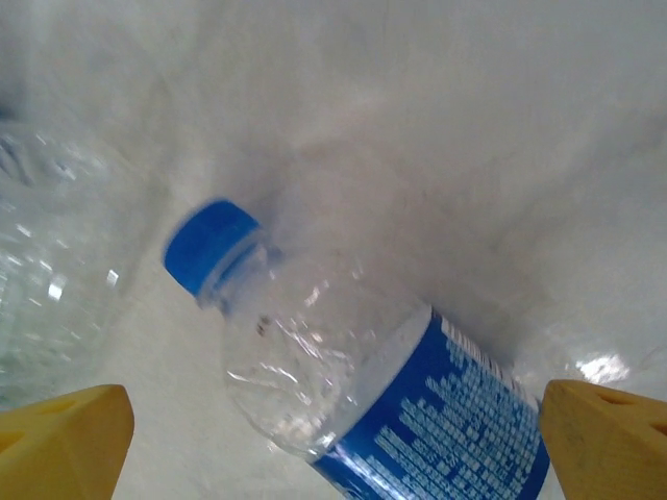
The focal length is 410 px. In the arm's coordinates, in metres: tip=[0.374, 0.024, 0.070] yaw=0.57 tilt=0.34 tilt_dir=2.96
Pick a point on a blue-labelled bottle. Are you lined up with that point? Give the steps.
Blue-labelled bottle: pixel (417, 406)
Where the gripper would land: (338, 397)
Error right in the image ~ 0.018 m
Error up in the image ~ -0.002 m
Image right, in the arm's axes = (cos(yaw), sin(yaw)) = (cos(0.57), sin(0.57)) = (0.842, 0.540)
Image up, in the arm's axes = (-sin(yaw), cos(yaw)) = (-0.540, 0.842)
Move = error right * image right + error up * image up = 0.018 * (0.842, 0.540) + (-0.002) * (-0.540, 0.842) = (0.016, 0.008) m
Goal = tip + move = (0.374, 0.024) + (0.016, 0.008) = (0.390, 0.032) m
Distance to move = sqrt(0.016**2 + 0.008**2) = 0.018 m
Lined up (within 0.02 m)? 0.018 < 0.02, so yes
